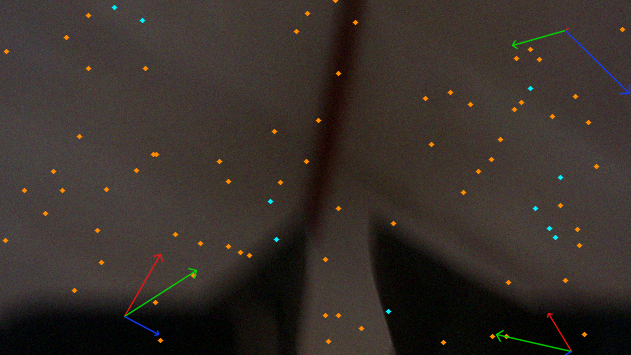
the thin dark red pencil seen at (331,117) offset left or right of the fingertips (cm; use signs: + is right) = -0.5
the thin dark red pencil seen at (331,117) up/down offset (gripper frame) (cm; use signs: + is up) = 3.8
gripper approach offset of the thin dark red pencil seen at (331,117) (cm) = 0.6
